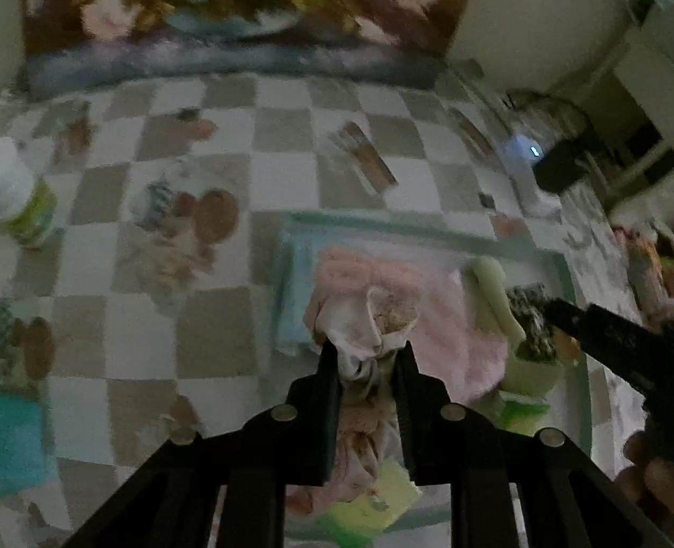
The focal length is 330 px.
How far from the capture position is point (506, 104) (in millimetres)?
445

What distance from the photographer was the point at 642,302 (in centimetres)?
35.3

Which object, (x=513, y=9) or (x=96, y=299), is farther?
(x=513, y=9)

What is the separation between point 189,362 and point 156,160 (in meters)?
0.19

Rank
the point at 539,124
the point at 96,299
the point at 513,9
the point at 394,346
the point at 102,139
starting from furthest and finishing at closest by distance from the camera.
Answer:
the point at 539,124, the point at 513,9, the point at 102,139, the point at 96,299, the point at 394,346

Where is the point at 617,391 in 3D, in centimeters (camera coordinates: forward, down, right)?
(28.6, 15.5, 35.4)

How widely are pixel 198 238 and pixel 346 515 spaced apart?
0.23 metres

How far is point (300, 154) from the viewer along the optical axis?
0.999 feet

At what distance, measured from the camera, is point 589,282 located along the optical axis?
34.0 cm

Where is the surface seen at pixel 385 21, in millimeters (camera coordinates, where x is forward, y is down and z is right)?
(313, -310, 52)

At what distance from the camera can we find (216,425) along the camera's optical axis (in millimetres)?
205

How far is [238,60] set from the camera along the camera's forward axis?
32.9 cm

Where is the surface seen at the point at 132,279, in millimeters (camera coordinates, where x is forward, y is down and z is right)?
(229, 5, -166)

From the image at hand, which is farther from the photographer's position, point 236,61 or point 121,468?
point 236,61

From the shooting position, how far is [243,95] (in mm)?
324

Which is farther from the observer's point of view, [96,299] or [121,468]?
[96,299]

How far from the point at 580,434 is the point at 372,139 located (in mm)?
387

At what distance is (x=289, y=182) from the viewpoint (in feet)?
0.95

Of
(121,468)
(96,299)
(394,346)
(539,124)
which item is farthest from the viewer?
(539,124)

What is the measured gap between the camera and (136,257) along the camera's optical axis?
236 mm

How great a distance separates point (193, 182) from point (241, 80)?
0.16 metres

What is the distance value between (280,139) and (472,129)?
10.30 inches

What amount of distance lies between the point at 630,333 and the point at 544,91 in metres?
0.59
